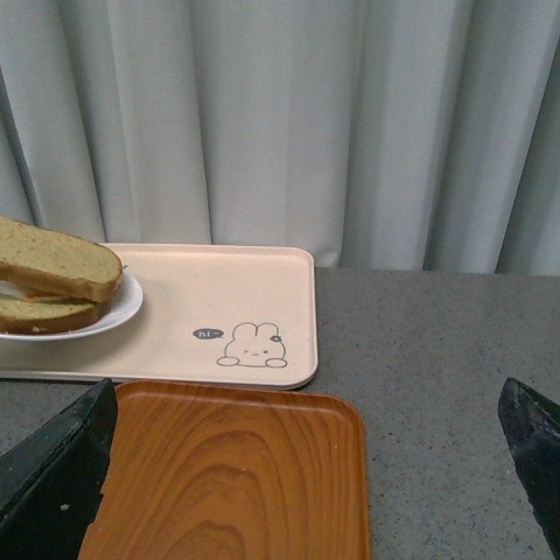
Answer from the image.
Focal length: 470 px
To aim the arm at the orange wood-grain tray @ <222, 473>, jog it 4 centimetres left and 22 centimetres down.
The gap between the jaw tips and the beige rabbit-print tray @ <225, 317> is about 42 centimetres.
Measured along the approach axis, the fingertips are short of the orange wood-grain tray @ <222, 473> by 15 centimetres.
